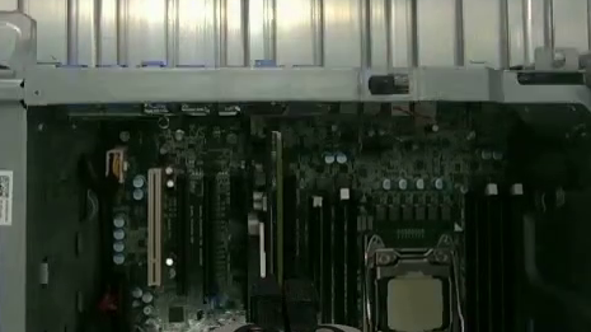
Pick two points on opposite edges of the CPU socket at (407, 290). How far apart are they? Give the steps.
Physical span ~ 7.5 cm
Edge pixels: (365, 292), (460, 289)
Span in the image = sqrt((460 - 365)**2 + (292 - 289)**2) = 95 px
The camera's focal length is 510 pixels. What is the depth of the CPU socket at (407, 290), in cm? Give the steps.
Distance = focal length * physical span / span in the image = 510 * 7.5 / 95 = 40.3 cm
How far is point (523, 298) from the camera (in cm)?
39.4
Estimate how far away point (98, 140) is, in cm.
36.5
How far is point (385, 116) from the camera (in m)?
0.388
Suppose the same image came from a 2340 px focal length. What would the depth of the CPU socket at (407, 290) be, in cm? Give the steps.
Distance = focal length * physical span / span in the image = 2340 * 7.5 / 95 = 184.7 cm
